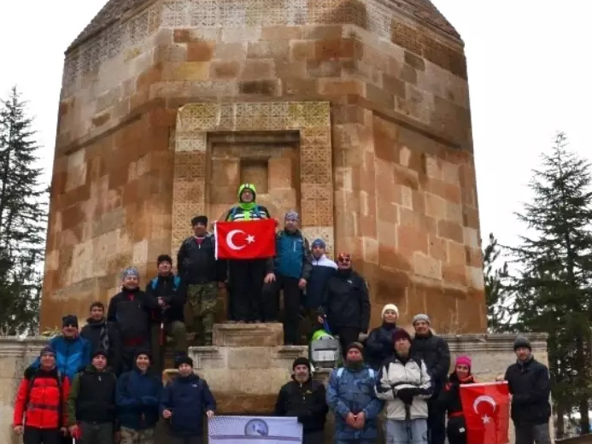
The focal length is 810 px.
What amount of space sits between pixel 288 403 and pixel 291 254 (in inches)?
75.0

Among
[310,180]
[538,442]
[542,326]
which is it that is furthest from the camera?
[542,326]

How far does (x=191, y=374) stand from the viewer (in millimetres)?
7656

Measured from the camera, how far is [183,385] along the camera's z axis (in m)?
7.60

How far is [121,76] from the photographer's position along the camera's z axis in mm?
12064

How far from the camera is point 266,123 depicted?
11.2 metres

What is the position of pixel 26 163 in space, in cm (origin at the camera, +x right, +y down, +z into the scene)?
(-982, -213, 2946)

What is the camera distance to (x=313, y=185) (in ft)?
35.7

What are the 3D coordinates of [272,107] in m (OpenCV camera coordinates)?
(-0.33, -1.59, 11.25)

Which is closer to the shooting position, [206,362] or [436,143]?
[206,362]

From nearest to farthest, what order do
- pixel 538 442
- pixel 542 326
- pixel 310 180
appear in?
pixel 538 442 < pixel 310 180 < pixel 542 326

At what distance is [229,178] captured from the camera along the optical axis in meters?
11.1

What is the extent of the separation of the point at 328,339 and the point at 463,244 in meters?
4.54

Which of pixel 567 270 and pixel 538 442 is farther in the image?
pixel 567 270

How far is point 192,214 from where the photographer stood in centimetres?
1073

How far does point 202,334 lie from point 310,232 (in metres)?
2.20

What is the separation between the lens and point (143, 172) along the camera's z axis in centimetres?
1120

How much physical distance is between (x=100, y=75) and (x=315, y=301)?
5.72m

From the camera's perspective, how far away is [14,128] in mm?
29937

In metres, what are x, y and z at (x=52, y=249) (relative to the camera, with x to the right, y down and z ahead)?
(-3.69, 0.42, 12.27)

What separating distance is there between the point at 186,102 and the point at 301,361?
4.96m

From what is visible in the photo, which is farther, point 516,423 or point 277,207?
point 277,207

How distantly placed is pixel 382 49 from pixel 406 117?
1.05 m
